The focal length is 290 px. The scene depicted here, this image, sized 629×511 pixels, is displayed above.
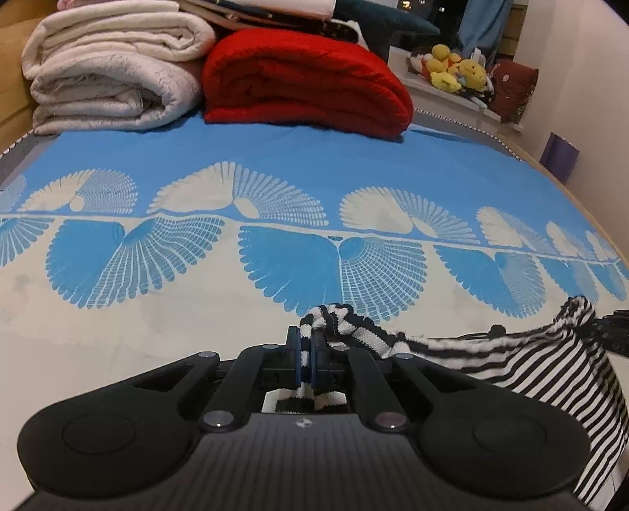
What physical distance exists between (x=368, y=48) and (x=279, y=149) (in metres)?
0.549

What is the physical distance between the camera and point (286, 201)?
1.509 ft

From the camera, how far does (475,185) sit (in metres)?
0.683

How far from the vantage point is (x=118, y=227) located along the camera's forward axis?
0.354 metres

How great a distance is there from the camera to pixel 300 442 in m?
0.053

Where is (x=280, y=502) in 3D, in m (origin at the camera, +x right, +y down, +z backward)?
(-0.005, 0.040, -0.037)

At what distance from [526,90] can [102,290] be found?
1.841 m

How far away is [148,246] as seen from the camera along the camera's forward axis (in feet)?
1.114

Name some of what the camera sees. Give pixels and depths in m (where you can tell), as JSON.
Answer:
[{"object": "folded white blanket", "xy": [114, 67], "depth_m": 0.462}, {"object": "black-and-white striped garment", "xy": [543, 370]}, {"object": "blue-and-cream bedspread", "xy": [275, 165], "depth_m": 0.539}, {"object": "folded red blanket", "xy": [307, 83], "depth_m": 0.612}]

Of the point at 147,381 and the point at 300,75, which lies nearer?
the point at 147,381

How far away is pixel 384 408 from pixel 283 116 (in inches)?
29.73

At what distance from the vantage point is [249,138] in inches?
24.35

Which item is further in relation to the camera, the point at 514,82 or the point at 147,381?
the point at 514,82

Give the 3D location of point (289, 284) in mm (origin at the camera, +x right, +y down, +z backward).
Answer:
(-21, 24, -340)

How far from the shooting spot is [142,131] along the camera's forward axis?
589 mm

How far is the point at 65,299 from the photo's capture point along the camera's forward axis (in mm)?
257

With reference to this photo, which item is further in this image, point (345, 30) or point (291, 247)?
point (345, 30)

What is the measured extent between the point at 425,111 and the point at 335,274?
1195 millimetres
